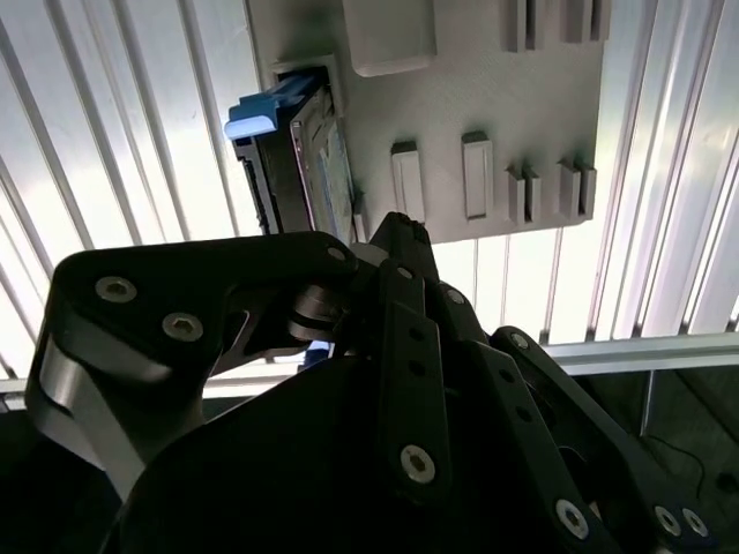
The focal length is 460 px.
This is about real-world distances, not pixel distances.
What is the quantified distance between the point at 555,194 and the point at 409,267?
0.23 m

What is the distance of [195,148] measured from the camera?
1.028ft

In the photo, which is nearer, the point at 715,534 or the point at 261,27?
the point at 715,534

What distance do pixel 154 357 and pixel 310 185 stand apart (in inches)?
4.37

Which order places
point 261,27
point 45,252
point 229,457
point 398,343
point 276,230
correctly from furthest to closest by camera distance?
point 45,252 > point 261,27 > point 276,230 > point 398,343 > point 229,457

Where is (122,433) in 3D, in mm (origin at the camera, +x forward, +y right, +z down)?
(72, -39, 25)

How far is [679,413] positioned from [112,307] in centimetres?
164.3

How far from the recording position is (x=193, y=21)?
27.6cm

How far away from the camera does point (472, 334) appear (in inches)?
4.35

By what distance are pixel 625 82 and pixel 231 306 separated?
0.31m

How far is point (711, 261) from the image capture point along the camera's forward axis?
35.2 cm

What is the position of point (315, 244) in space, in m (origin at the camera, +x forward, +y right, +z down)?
(0.112, -0.013, -0.007)

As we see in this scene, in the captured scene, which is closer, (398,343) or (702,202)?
(398,343)

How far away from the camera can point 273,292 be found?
3.92 inches

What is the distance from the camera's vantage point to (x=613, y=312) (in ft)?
1.24

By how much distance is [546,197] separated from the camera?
322 millimetres

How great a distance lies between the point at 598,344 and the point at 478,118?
9.04 inches

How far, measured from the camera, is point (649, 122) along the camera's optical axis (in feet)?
0.99

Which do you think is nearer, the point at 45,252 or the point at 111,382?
the point at 111,382

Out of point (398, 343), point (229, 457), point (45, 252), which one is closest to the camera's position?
point (229, 457)

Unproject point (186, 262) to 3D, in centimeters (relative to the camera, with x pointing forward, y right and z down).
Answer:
(9.0, -3.6, -0.2)

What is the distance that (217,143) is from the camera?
31.2cm

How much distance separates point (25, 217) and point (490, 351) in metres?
0.38
